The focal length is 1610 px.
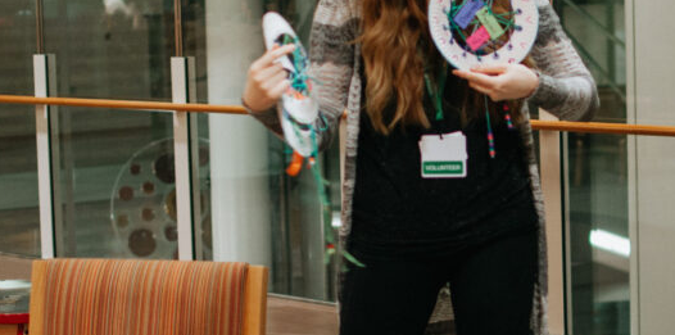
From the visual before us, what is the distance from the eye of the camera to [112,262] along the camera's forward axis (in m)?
3.74

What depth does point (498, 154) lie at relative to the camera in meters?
3.21

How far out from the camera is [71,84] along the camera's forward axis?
29.0 feet

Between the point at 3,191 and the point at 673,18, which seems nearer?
the point at 673,18

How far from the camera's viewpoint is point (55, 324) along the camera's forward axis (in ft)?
12.0

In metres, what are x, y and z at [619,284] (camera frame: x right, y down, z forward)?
(1.15, 0.48, 6.53)

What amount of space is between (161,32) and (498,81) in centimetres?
541

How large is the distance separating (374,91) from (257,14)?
4759mm

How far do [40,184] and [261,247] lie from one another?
5.18 ft

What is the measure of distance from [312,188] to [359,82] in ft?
15.8

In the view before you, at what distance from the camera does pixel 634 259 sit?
256 inches

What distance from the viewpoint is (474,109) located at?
3183mm

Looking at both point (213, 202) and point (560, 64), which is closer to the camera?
point (560, 64)

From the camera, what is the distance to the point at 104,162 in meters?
8.80

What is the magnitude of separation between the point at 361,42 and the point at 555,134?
352 cm

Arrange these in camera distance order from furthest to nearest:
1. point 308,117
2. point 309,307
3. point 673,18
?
point 309,307 > point 673,18 > point 308,117

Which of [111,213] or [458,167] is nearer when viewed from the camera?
[458,167]

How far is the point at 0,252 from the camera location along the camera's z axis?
31.8 feet

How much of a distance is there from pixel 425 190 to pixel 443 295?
290 mm

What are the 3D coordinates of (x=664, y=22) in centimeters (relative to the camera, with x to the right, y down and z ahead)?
(127, -57, 621)

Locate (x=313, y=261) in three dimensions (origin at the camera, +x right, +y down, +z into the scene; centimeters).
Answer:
(-12, 47, 811)

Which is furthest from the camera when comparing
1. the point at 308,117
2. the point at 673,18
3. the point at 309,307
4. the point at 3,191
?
the point at 3,191

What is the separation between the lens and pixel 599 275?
6573 mm
